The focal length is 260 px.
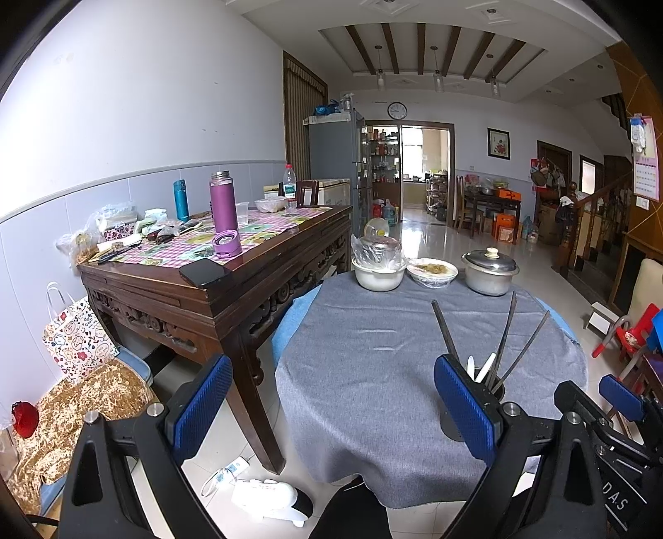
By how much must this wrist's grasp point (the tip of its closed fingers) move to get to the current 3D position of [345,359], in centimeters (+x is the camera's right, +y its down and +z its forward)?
(3.0, 12.3, 39.1)

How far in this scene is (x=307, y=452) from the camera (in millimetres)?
423

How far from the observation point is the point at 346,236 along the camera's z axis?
48.14 inches

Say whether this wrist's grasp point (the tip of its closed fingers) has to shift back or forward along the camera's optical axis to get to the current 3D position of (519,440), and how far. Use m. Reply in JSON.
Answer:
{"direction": "back", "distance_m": 0.077}

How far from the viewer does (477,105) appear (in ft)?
10.722

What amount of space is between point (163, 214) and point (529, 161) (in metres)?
5.578

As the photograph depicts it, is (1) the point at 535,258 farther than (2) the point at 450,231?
No

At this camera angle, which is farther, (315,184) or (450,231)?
(450,231)

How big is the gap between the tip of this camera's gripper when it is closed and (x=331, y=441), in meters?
0.318

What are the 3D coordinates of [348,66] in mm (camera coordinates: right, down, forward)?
(270, -3377, 2855)

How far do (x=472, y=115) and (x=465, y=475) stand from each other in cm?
525.6

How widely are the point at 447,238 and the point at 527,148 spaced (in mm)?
2768

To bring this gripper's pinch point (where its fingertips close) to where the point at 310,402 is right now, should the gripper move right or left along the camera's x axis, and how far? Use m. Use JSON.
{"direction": "left", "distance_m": 0.037}

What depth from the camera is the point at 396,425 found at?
36.2 centimetres

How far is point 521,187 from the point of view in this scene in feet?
11.821

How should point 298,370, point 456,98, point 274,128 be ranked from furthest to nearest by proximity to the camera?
1. point 456,98
2. point 274,128
3. point 298,370

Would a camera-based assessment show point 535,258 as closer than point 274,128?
No

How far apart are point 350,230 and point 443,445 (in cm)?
110.0

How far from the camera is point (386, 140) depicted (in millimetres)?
4240

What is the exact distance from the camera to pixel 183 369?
1.293 m

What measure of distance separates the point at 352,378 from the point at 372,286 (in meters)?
0.375

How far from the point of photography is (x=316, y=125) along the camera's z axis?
2821 millimetres

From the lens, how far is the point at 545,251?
3099 mm

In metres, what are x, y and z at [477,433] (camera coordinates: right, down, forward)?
(0.053, 0.054, 0.070)

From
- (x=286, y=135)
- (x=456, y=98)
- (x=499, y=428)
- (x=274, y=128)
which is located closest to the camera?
(x=499, y=428)

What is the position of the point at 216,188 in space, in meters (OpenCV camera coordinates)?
(-0.286, -0.240, 0.557)

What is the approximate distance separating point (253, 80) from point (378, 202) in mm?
3115
